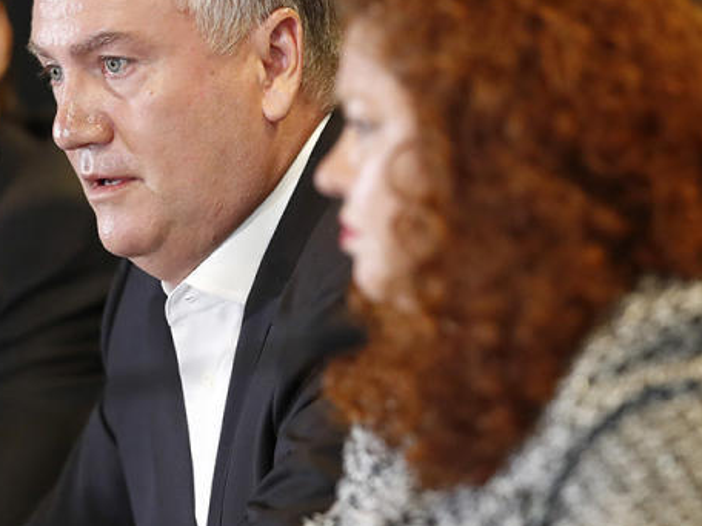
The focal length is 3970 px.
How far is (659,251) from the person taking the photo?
10.7 ft

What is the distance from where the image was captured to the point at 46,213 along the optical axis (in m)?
6.84

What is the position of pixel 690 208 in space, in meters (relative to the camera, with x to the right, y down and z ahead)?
(0.28, -0.04, 3.26)

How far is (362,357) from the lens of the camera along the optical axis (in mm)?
3760

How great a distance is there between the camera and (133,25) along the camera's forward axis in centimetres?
512

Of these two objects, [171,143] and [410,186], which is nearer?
[410,186]

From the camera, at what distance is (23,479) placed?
20.4ft

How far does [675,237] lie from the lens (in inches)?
127

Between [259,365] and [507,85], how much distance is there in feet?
5.13

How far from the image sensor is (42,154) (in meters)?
7.21

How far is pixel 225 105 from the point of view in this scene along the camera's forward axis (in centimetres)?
515

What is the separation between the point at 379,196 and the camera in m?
3.49

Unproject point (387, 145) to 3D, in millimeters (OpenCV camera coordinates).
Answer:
(32, -103, 3483)

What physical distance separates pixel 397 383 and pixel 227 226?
168cm

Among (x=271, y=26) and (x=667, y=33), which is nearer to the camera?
(x=667, y=33)

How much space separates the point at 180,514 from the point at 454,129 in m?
1.80

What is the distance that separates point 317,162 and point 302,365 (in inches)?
21.8

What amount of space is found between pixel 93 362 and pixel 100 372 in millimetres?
66

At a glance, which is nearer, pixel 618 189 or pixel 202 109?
pixel 618 189

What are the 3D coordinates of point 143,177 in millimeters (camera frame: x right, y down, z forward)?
(-268, -111, 5151)

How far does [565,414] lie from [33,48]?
2217 millimetres
